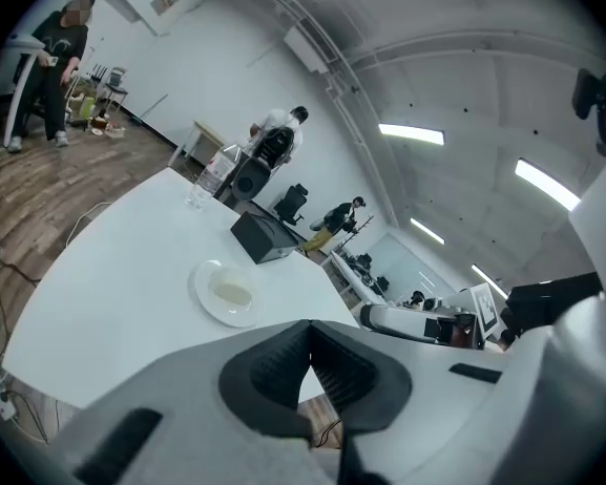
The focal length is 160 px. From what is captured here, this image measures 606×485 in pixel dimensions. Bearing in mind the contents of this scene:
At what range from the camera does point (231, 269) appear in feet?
1.11

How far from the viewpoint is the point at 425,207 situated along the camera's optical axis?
12.853 feet

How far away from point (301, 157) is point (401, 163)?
257.8cm

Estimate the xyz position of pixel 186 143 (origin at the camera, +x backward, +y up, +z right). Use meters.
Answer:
(-2.234, 1.789, -2.106)

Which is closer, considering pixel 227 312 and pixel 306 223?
pixel 227 312

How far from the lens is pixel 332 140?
306.0 cm

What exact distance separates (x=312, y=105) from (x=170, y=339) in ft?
12.12

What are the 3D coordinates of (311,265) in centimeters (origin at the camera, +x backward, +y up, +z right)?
(-83.2, -12.0, 4.4)

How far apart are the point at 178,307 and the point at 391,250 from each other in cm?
556.9

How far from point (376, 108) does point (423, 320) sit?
3.99 meters

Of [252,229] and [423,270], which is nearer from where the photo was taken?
[252,229]

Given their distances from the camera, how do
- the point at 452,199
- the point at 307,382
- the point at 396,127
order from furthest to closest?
the point at 452,199 → the point at 396,127 → the point at 307,382

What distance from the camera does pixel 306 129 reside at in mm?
2794

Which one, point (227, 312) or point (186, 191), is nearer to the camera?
point (227, 312)

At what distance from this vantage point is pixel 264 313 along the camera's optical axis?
0.31 metres

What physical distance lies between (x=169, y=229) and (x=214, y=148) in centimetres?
317.3

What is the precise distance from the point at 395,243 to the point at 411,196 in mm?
1579

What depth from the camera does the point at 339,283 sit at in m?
3.50

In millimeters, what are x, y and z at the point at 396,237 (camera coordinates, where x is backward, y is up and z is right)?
(-4861, 163, 3129)

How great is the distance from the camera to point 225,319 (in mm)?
232

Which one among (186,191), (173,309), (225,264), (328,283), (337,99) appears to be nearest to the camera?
(173,309)

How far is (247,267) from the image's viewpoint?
391mm

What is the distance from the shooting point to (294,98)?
2.37m
